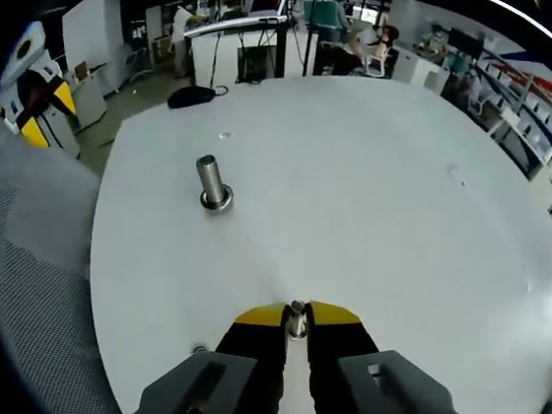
- need distance the surface at column 420, row 356 to the surface at column 224, row 254
(in mm) Digits only.
= 220
- need distance the surface at column 427, row 66 to the surface at column 158, row 91
(in mm) Digits only.
= 4099
- need distance the surface at column 171, row 326 to the surface at column 425, row 98
(in mm) Digits only.
= 910
